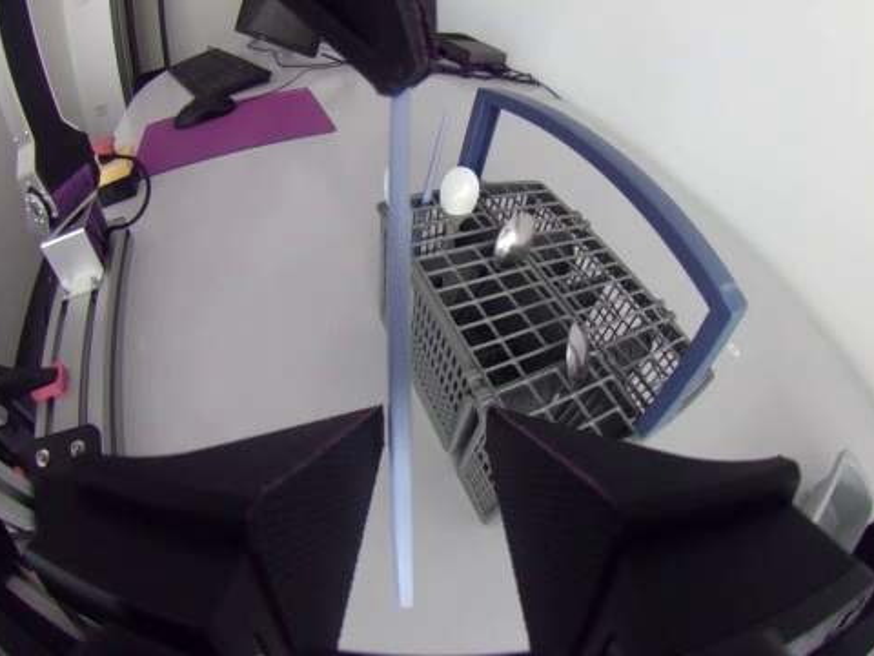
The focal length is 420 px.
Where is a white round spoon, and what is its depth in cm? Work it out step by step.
Location: (457, 188)
Edges: (459, 166), (459, 219)
Span in the image = 219 - 166 = 53 px
True span ≈ 3.7 cm
Depth = focal length * true span / span in the image = 420 * 3.7 / 53 = 29.3 cm
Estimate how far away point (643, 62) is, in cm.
65.1
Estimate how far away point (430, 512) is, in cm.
26.3
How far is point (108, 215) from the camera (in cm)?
42.9
